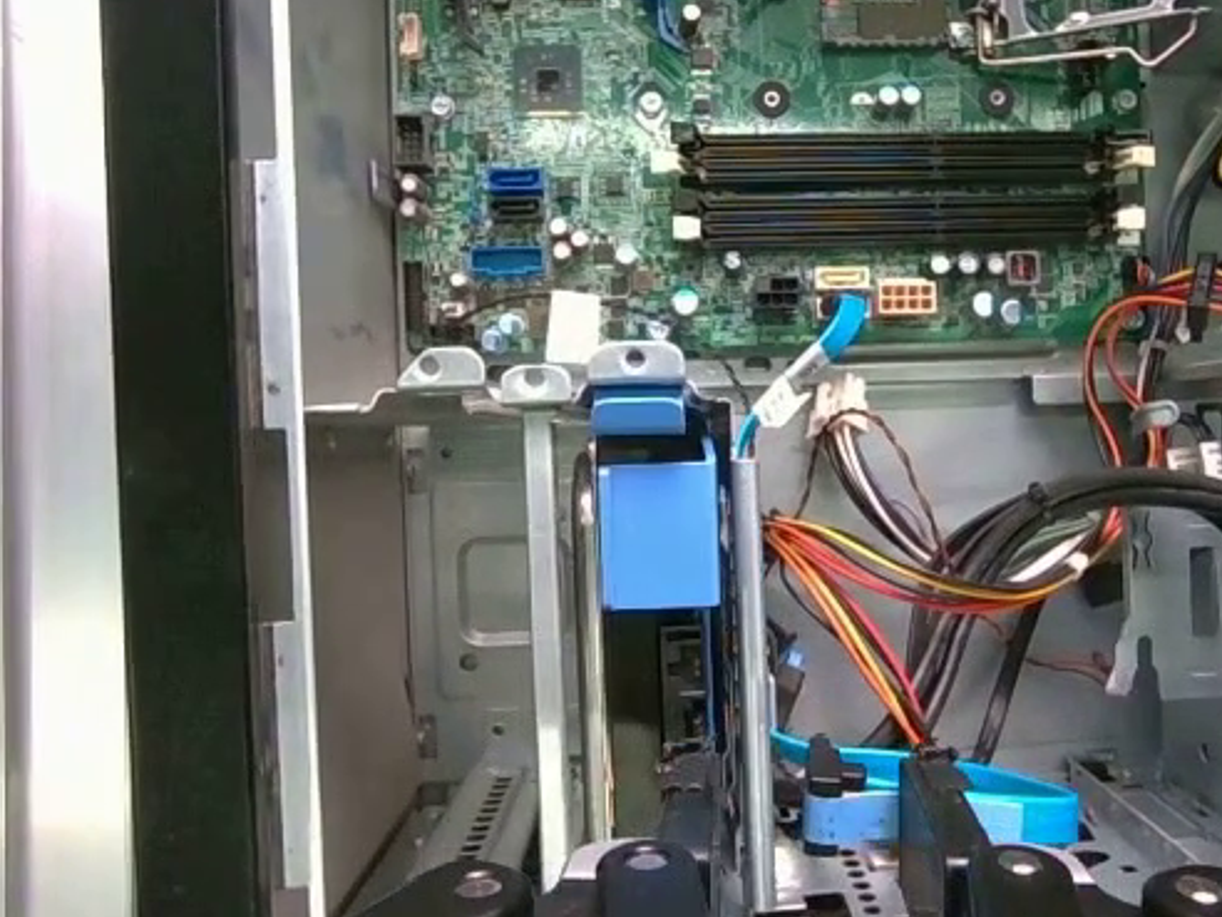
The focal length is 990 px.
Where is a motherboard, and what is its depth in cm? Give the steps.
Pixel: (704, 100)
Endpoints: (395, 95), (1140, 85)
Size in the image = sqrt((1140 - 395)^2 + (95 - 85)^2) = 745 px
Physical size ≈ 25.0 cm
Distance = focal length * physical size / size in the image = 990 * 25.0 / 745 = 33.2 cm
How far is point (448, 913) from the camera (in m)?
0.098
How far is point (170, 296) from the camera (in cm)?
15.8
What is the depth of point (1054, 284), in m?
0.332
